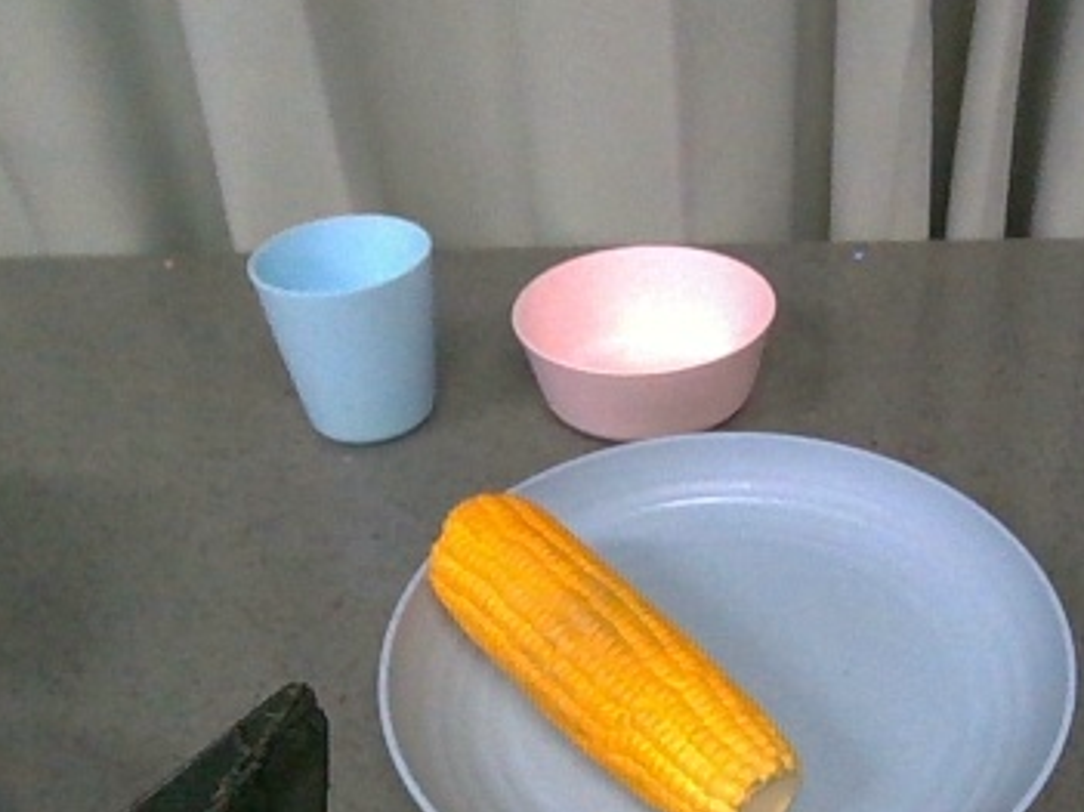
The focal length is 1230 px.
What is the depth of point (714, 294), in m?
0.609
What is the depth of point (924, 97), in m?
0.670
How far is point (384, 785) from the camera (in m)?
0.390
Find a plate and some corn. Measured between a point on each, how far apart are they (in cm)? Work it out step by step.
Plate: pixel (857, 591), depth ≈ 45.8 cm
Corn: pixel (609, 668), depth ≈ 37.2 cm
Gap in the image plane ≈ 8.4 cm
Depth gap = 45.8 - 37.2 = 8.6 cm
Straight-line distance = √(gap in the image plane² + depth gap²) = √(8.4² + 8.6²) = 12.0 cm
